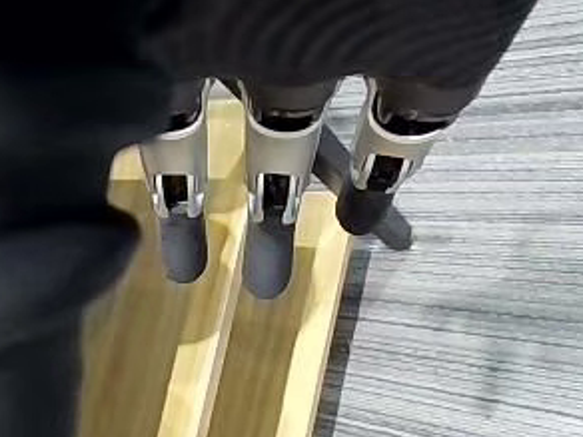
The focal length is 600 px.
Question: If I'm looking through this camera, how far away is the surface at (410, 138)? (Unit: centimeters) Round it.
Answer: 13

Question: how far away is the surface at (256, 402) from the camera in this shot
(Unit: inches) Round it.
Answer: 22

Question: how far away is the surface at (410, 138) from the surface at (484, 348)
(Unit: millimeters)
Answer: 512

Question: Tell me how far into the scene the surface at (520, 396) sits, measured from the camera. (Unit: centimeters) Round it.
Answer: 57

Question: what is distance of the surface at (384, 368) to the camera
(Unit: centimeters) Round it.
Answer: 64

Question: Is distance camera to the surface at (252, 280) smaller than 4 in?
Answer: no

